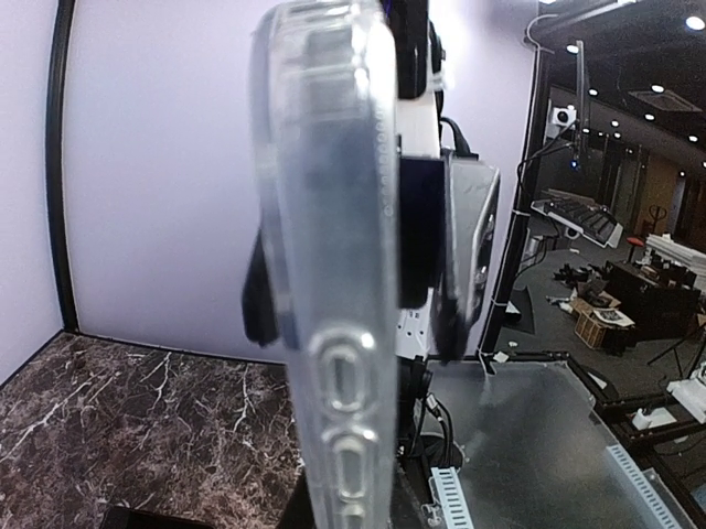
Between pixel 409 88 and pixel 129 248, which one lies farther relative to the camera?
pixel 129 248

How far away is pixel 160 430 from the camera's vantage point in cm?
52.2

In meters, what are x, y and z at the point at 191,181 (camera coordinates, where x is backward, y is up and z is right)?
(-0.691, 0.168, -0.299)

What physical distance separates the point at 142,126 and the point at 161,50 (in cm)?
15.8

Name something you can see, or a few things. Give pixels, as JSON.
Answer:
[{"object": "case", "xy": [331, 276]}]

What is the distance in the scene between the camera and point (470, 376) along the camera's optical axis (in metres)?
0.778

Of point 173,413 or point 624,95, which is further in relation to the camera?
point 624,95

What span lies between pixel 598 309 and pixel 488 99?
2960mm

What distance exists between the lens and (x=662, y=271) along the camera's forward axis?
2.977 meters

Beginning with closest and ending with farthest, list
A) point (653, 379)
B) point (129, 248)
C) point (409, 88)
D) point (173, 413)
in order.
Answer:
point (409, 88) < point (173, 413) < point (129, 248) < point (653, 379)

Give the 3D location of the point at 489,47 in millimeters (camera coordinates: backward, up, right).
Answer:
(-604, 418, 278)

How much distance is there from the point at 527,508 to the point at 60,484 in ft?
2.227

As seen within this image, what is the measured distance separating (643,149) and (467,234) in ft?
20.524

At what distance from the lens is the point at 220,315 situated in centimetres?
79.0

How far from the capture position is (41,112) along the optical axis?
583mm

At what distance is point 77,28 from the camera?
56.3 cm

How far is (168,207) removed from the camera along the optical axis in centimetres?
70.9

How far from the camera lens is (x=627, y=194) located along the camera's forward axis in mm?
4497
